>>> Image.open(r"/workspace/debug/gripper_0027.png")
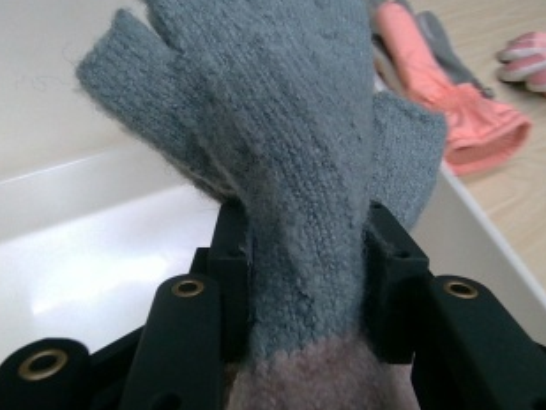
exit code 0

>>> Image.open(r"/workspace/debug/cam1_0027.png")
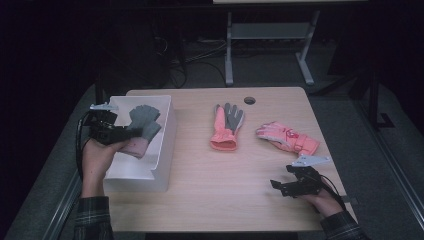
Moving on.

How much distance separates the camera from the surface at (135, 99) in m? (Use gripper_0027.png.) 0.086 meters
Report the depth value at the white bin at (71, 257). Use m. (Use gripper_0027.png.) 0.240 meters
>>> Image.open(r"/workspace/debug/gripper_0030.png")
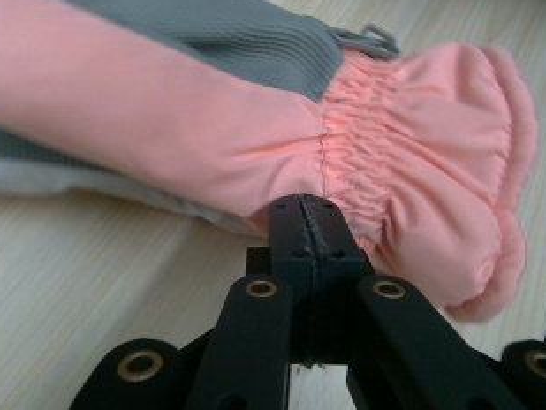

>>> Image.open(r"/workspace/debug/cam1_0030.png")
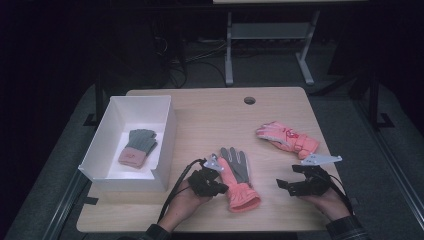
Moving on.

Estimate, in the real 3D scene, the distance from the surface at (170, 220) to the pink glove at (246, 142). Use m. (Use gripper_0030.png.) 0.037 meters
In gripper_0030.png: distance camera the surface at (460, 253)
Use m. 0.109 meters
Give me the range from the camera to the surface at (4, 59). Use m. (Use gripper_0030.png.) 0.118 meters
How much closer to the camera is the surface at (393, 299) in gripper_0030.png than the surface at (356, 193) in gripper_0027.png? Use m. 0.022 meters
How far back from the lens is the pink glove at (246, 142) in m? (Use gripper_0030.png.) 0.119 meters
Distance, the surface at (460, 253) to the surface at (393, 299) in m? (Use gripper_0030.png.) 0.051 meters
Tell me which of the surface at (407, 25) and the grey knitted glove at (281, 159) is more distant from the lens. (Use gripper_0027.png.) the surface at (407, 25)
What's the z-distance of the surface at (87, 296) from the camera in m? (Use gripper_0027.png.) 0.231 meters
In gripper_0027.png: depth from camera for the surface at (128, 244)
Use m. 0.250 meters
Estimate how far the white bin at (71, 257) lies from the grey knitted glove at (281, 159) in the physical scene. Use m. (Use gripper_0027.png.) 0.206 meters
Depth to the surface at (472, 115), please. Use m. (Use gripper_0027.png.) 0.321 meters
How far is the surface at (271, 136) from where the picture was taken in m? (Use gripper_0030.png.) 0.122 meters
